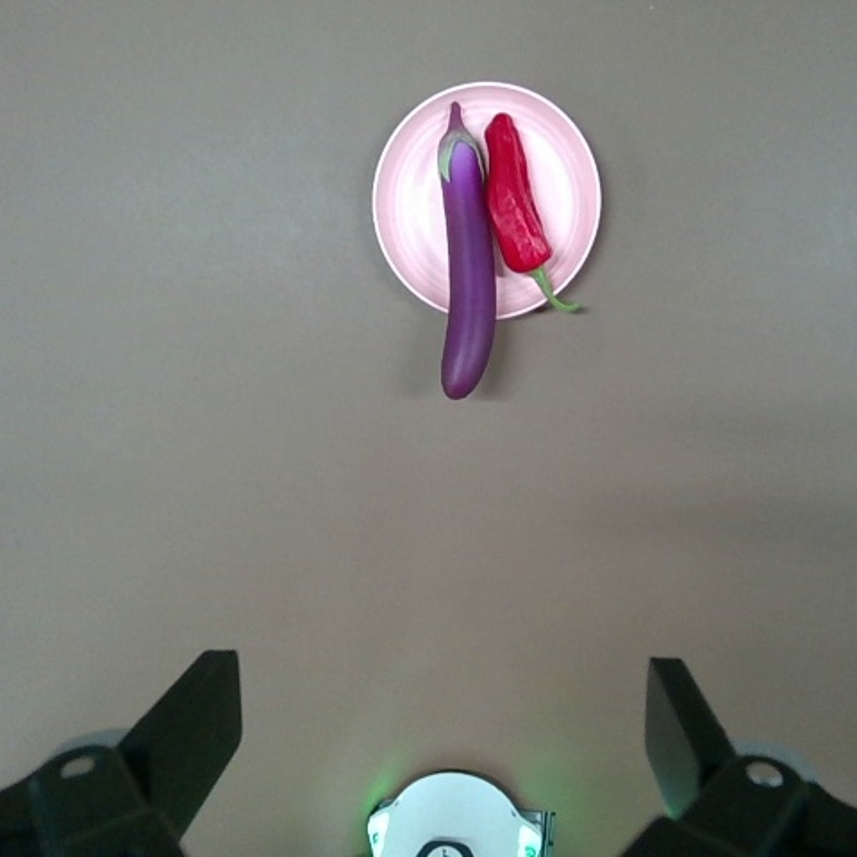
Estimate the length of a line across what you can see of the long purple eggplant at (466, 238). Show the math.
True size ~ 22.5 cm
Edge pixels: (465, 127), (469, 391)
Size in the image = sqrt((469 - 465)**2 + (391 - 127)**2) = 264 px
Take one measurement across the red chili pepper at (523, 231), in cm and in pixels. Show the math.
True size ~ 15.0 cm
Edge pixels: (487, 129), (546, 297)
Size in the image = sqrt((546 - 487)**2 + (297 - 129)**2) = 178 px
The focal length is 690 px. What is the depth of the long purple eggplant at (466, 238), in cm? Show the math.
Depth = focal length * true size / size in the image = 690 * 22.5 / 264 = 58.8 cm
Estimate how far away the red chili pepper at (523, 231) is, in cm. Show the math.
Depth = focal length * true size / size in the image = 690 * 15.0 / 178 = 58.1 cm
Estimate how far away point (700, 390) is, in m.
0.645
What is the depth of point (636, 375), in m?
0.646
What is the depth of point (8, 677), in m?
0.754
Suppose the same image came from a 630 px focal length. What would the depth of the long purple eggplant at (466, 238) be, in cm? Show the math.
Depth = focal length * true size / size in the image = 630 * 22.5 / 264 = 53.7 cm
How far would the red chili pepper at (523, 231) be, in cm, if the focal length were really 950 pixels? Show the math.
Depth = focal length * true size / size in the image = 950 * 15.0 / 178 = 80.1 cm
